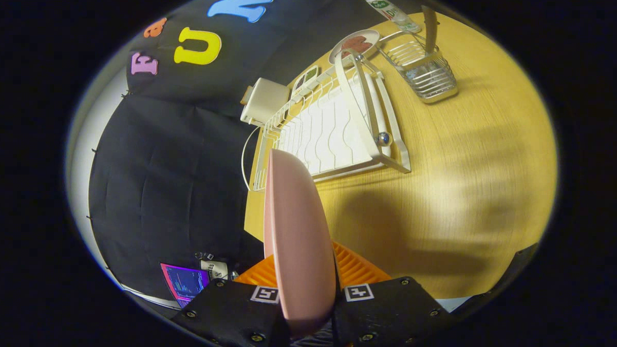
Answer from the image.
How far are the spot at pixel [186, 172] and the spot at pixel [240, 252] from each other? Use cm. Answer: Roughly 74.0 centimeters in a straight line.
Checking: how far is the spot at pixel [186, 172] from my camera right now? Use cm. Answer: I'd say 91.2 centimeters.
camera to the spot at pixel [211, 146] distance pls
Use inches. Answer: It's 40.2 inches away.
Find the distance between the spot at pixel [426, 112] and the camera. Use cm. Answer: Roughly 18.2 centimeters.
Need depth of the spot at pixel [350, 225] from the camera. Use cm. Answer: The camera is 24.0 centimeters from the spot at pixel [350, 225].
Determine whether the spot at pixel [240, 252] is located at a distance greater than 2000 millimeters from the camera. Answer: no
